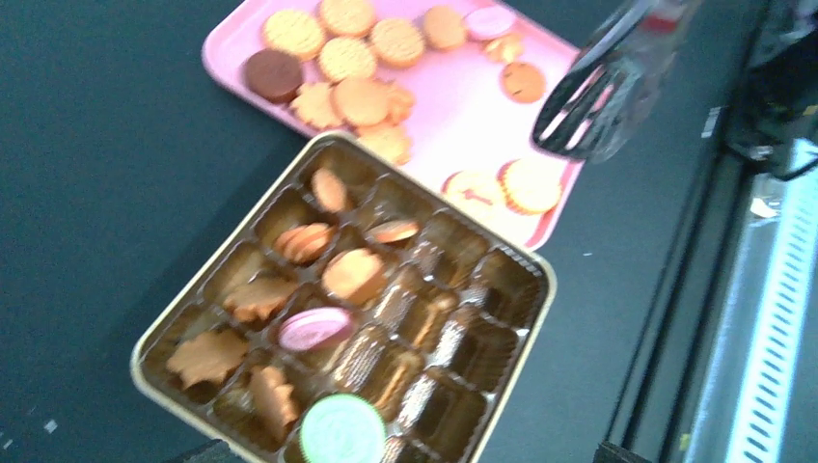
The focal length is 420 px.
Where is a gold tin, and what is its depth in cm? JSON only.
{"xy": [455, 351], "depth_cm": 27.9}
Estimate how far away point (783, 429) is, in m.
0.322
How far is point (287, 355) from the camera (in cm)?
23.4
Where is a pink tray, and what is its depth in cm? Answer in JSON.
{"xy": [467, 124], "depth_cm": 35.4}
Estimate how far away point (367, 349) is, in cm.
25.6
